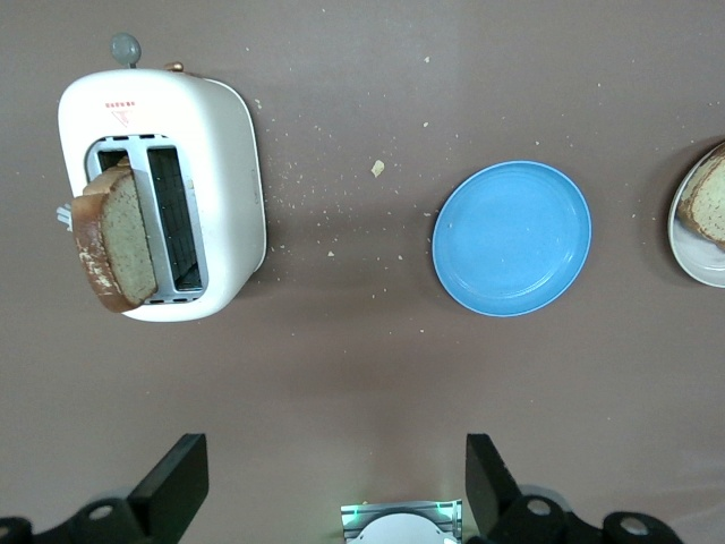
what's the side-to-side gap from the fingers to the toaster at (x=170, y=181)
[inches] 6.6in to the left.
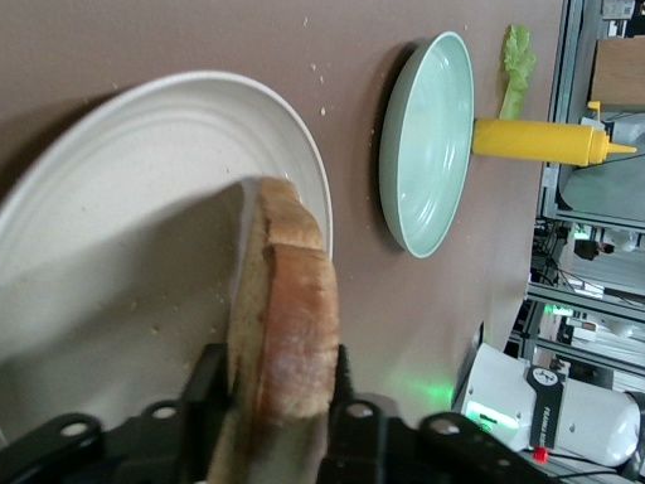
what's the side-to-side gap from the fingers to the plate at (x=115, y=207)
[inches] 2.5in to the left.
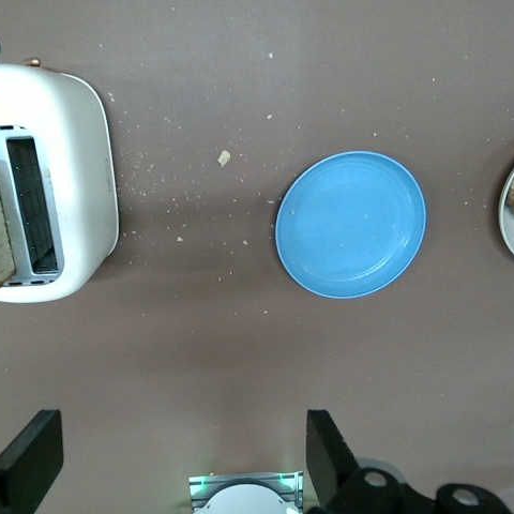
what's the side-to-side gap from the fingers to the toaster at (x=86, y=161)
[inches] 4.6in to the left.
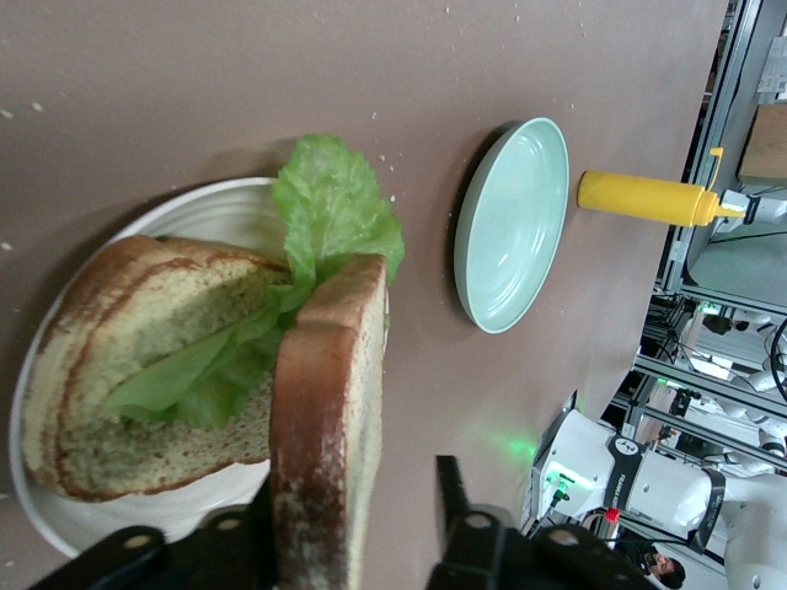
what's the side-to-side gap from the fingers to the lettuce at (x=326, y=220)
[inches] 0.9in to the left.
